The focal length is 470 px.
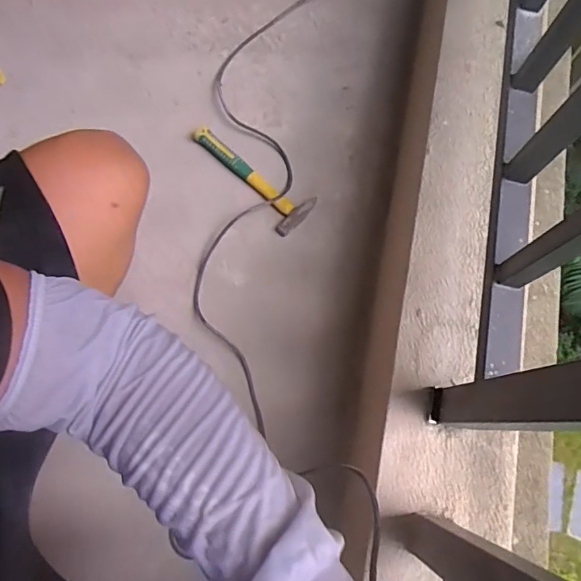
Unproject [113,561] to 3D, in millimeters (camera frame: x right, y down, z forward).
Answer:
(-271, 415, 715)

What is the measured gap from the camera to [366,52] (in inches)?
39.47

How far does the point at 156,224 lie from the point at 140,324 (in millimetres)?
627

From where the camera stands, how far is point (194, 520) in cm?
26.1

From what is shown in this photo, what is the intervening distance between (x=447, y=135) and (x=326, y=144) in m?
0.279

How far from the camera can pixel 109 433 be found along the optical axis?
0.289 meters

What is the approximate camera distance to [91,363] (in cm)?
26.7

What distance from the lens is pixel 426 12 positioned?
1005 millimetres

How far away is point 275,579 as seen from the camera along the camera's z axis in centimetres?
22.9

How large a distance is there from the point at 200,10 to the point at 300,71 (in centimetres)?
26.4

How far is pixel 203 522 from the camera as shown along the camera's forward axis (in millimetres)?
258

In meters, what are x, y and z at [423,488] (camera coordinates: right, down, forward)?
(0.162, 0.240, 0.566)

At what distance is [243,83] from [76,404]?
855mm

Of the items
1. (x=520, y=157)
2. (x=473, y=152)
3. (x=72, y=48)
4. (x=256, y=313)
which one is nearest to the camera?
(x=520, y=157)

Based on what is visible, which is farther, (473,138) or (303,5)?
(303,5)

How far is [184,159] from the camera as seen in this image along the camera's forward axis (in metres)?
0.931

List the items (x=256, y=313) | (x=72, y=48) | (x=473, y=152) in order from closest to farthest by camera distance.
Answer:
1. (x=473, y=152)
2. (x=256, y=313)
3. (x=72, y=48)

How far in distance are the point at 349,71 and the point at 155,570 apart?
98.9cm

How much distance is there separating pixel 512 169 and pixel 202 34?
76.4 centimetres

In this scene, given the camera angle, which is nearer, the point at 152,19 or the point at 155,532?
the point at 155,532

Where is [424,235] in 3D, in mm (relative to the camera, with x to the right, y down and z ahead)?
(189, -77, 657)

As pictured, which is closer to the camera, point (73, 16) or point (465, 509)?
point (465, 509)

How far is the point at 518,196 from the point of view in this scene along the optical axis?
54.0 cm
